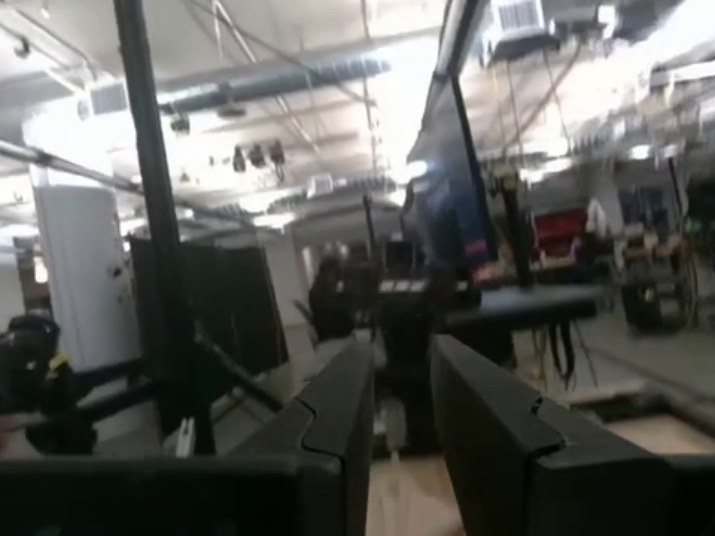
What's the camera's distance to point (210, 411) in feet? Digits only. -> 2.6
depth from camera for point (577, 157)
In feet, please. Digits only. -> 16.7
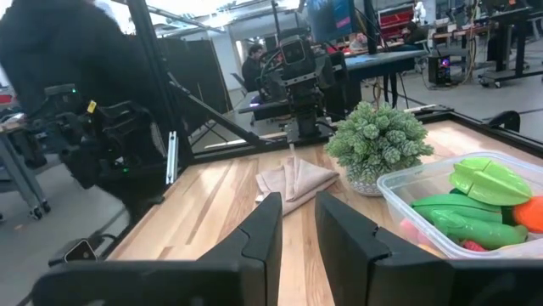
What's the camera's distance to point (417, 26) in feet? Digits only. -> 16.0
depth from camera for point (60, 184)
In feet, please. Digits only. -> 12.6
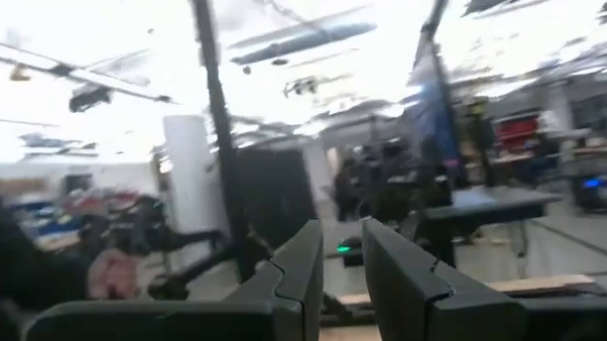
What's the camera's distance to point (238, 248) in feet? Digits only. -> 2.6
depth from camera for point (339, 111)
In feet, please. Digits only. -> 16.3
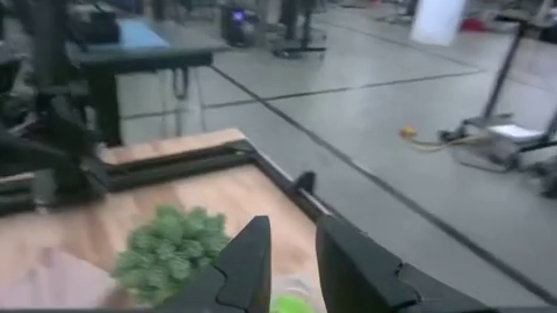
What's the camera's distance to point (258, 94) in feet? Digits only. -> 12.6
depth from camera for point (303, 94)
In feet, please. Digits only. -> 13.0
